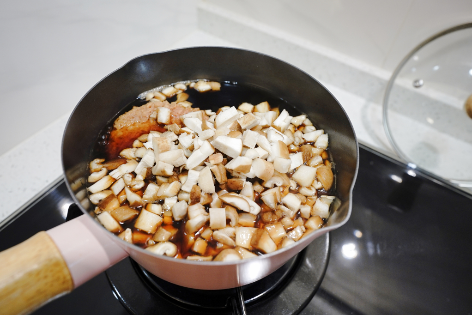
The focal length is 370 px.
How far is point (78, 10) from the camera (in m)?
0.265
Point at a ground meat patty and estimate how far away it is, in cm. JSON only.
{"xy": [141, 125], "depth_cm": 24.1}
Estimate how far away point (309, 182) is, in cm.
21.3
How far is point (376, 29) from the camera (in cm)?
29.3
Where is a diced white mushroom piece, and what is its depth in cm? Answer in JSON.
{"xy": [236, 201], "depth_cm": 19.3}
